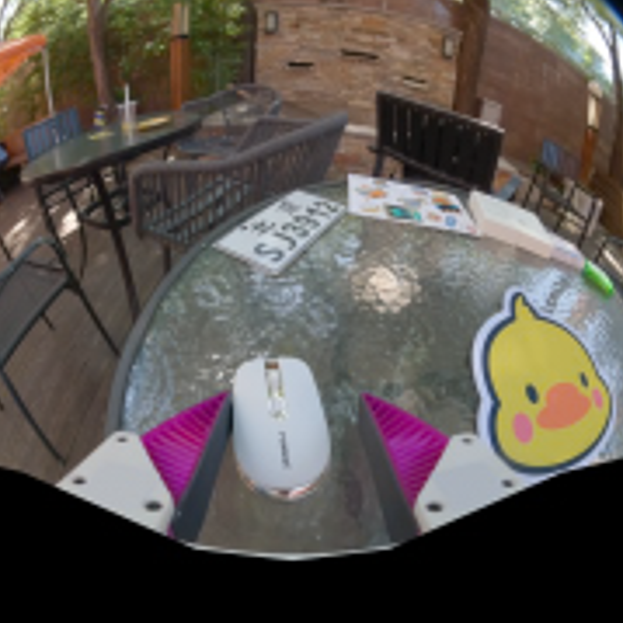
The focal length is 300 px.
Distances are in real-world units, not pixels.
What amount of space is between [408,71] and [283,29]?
5.387ft

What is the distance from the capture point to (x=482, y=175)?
0.786m

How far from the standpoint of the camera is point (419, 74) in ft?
8.975

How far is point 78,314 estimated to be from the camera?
3.663 feet

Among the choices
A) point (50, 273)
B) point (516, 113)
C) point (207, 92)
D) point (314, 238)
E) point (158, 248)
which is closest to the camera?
point (314, 238)

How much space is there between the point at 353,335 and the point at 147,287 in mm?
1318

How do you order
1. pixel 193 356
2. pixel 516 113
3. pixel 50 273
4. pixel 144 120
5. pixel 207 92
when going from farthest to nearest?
pixel 516 113, pixel 207 92, pixel 144 120, pixel 50 273, pixel 193 356

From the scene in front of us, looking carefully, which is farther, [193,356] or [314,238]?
[314,238]

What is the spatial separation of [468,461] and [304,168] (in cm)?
72.3

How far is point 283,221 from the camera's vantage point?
0.367 metres

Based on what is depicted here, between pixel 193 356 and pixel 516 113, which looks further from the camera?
pixel 516 113

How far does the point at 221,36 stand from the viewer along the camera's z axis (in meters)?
2.142

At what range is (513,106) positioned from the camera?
2.815m

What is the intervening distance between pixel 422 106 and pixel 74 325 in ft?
5.386

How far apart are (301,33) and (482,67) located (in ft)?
8.120

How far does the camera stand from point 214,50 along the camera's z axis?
2.243 meters

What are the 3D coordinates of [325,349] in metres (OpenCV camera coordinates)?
(0.011, 0.031, 0.244)

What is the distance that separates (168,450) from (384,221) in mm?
383

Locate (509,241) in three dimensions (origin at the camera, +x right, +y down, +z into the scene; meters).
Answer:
(0.319, -0.102, 0.400)

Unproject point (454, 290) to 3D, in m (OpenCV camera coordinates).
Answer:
(0.157, -0.020, 0.308)

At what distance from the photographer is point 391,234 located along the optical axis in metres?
0.374

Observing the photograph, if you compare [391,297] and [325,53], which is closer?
[391,297]

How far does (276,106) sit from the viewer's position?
4.370 feet
